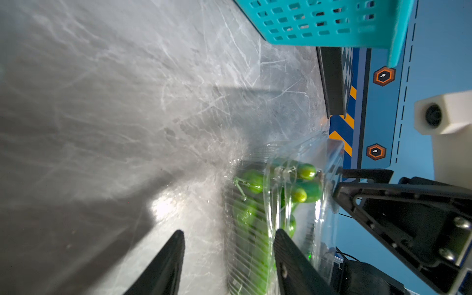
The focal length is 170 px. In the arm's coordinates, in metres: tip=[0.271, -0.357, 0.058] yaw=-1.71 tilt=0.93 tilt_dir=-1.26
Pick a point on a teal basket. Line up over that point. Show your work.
Teal basket: at (303, 22)
Where the gripper would land: (188, 214)
Gap right in the image ≈ 0.075 m
Gap up in the image ≈ 0.136 m
Image right, in the arm's axes = (cos(yaw), sin(yaw)) = (cos(-1.71), sin(-1.71)) = (-0.139, -0.990)
Image up, in the arm's axes = (-sin(yaw), cos(yaw)) = (0.990, -0.139)
Move = gap right × image right + gap up × image up = 0.075 × (-0.139, -0.990) + 0.136 × (0.990, -0.139) = (0.124, -0.093) m
Goal = tip + move = (0.271, -0.357) + (0.124, -0.093) = (0.395, -0.450) m
Distance to move = √(0.124² + (-0.093)²) = 0.155 m
Lined up to begin with (within 0.02 m)? 0.155 ≥ 0.02, so no
